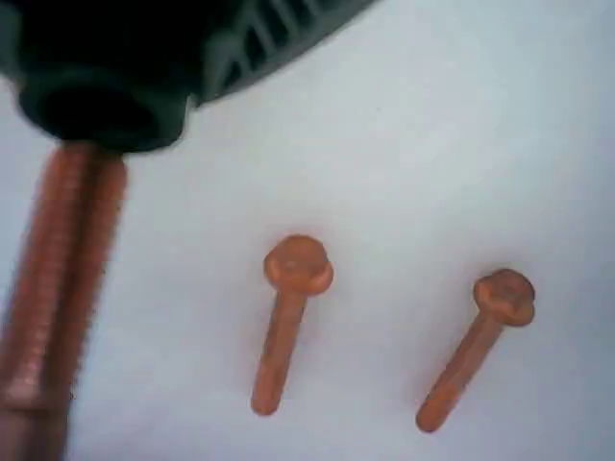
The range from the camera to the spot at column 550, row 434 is 16.7 centimetres.
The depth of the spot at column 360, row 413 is 16.1 centimetres.
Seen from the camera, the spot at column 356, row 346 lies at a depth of 15.4 centimetres.
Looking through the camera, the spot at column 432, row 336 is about 15.2 centimetres away.
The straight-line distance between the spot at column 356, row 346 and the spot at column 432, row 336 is 2.7 centimetres.
